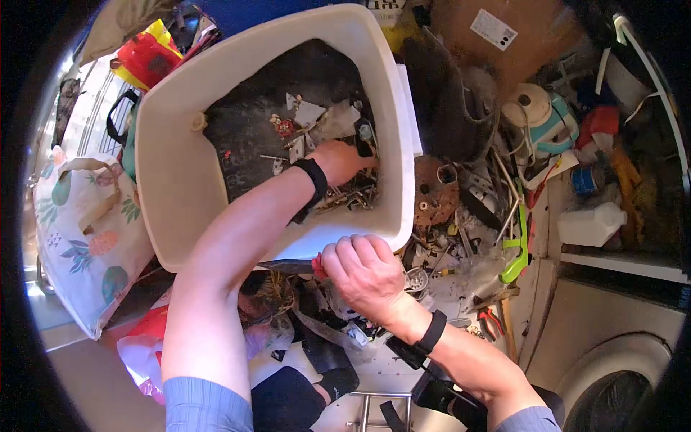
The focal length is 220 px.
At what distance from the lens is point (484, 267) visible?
1.882 feet

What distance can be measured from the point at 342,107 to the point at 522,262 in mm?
614

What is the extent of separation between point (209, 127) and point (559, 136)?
108.1 centimetres

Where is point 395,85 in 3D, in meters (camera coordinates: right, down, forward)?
(0.045, -0.177, 0.244)

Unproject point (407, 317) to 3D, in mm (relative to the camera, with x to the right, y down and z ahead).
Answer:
(66, 130, 283)

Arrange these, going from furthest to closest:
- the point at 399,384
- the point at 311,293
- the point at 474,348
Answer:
the point at 399,384 > the point at 311,293 > the point at 474,348

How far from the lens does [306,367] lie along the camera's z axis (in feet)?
1.783

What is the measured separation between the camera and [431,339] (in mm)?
266

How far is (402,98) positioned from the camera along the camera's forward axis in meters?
0.250

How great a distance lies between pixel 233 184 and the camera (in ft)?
1.869

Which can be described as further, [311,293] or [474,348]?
[311,293]

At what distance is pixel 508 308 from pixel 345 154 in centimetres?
65.8

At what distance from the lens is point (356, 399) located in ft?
2.078

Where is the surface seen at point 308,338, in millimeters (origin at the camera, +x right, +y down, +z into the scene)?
(-146, 327, 556)

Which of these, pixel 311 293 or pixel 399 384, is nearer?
pixel 311 293

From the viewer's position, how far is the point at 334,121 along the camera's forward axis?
480mm

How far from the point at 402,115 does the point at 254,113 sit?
46.8cm

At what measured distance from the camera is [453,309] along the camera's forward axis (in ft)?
1.930

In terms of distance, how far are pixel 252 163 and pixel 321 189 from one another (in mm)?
351

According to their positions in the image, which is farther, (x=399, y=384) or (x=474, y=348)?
(x=399, y=384)

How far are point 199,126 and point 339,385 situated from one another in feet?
2.667

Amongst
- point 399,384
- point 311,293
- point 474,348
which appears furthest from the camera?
point 399,384

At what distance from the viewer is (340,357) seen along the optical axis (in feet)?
1.783
